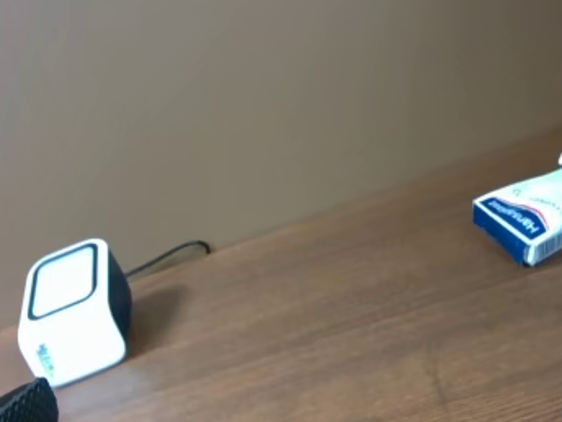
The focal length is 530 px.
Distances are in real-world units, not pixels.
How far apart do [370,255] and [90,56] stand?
356 mm

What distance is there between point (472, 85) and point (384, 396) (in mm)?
396

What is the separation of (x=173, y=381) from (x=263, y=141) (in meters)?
0.284

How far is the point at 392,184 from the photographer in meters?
0.637

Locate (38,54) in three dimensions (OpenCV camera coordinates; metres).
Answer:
(-0.251, -0.162, 0.564)

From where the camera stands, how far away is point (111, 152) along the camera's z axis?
60.7 centimetres

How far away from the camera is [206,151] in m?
0.612

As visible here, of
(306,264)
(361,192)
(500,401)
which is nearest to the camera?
(500,401)

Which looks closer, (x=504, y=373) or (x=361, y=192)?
(x=504, y=373)

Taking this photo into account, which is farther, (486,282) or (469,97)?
(469,97)

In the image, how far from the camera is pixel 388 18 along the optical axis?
565mm

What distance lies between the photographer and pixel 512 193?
45.0 cm

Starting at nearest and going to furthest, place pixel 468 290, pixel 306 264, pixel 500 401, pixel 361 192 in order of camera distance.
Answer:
pixel 500 401
pixel 468 290
pixel 306 264
pixel 361 192

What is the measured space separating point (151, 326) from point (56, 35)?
1.032ft

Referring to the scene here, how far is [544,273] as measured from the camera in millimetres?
393

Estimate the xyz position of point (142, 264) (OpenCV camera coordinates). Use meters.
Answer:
(-0.169, 0.066, 0.663)

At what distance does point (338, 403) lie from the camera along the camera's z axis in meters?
0.355

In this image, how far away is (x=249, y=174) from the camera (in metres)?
0.625

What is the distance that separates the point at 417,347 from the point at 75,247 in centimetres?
37.0

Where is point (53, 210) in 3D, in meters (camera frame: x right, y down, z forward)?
(-0.264, -0.001, 0.631)

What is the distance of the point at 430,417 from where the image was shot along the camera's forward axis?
0.316 meters

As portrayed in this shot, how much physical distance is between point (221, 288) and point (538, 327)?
320 millimetres
